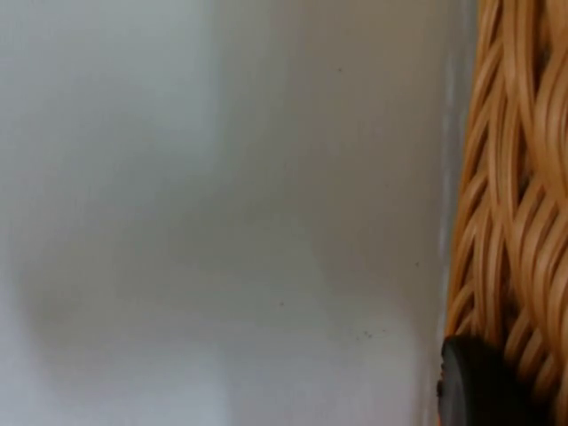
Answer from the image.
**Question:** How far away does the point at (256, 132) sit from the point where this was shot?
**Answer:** 4.1in.

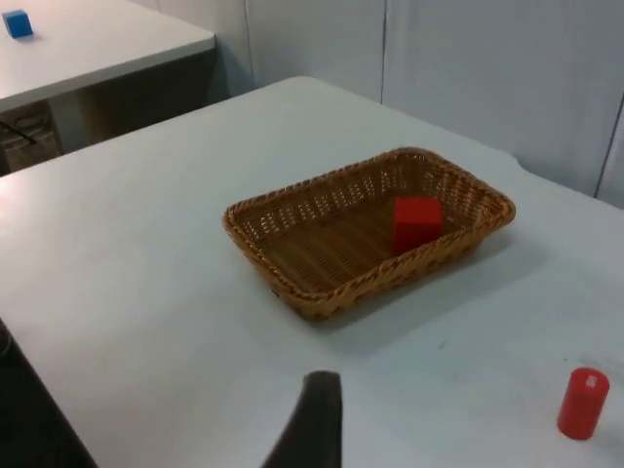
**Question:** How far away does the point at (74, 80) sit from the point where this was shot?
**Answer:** 44.4in.

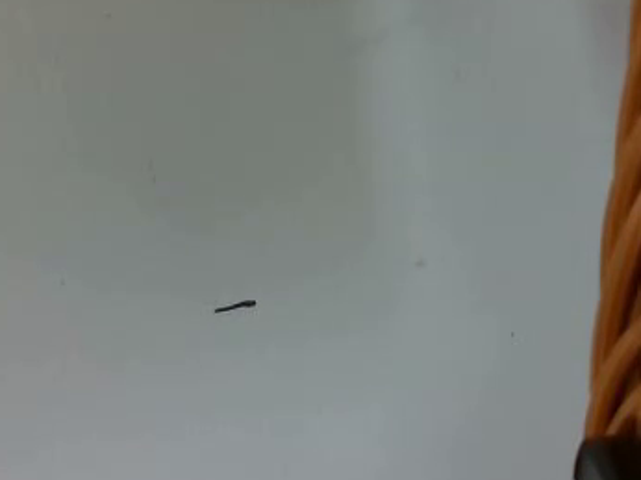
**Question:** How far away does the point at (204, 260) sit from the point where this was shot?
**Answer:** 14.0in.

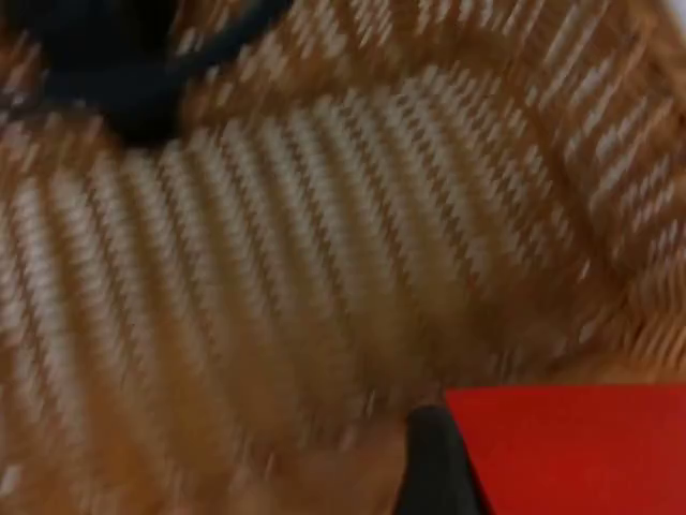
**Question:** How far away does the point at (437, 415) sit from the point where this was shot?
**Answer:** 4.4in.

